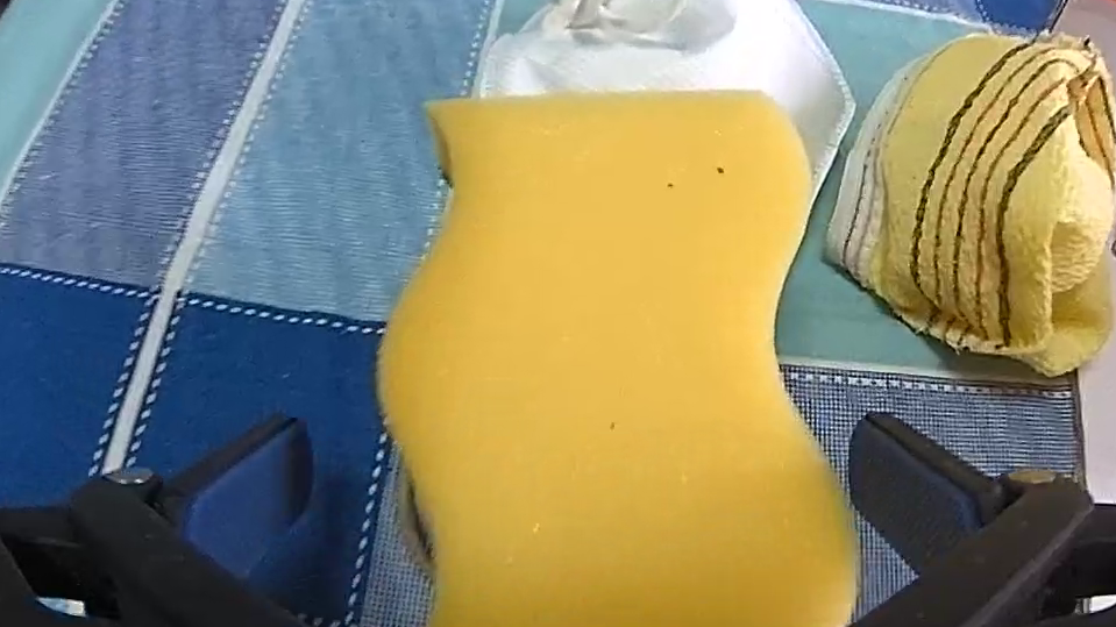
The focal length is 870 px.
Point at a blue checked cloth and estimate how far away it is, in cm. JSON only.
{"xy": [156, 128], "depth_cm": 22.0}
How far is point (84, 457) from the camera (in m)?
0.166
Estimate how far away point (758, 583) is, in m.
0.119
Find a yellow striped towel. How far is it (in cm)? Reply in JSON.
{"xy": [993, 208], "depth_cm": 16.7}
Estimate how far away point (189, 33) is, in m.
0.242
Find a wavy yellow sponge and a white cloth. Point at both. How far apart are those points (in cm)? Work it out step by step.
Wavy yellow sponge: at (610, 362), depth ~ 13.4 cm
White cloth: at (679, 23), depth ~ 19.3 cm
Offset in the image plane ~ 6.9 cm
Depth offset = 19.3 - 13.4 = 5.9 cm
Straight-line distance = sqrt(offset in the image plane**2 + depth offset**2) = sqrt(6.9**2 + 5.9**2) = 9.1 cm
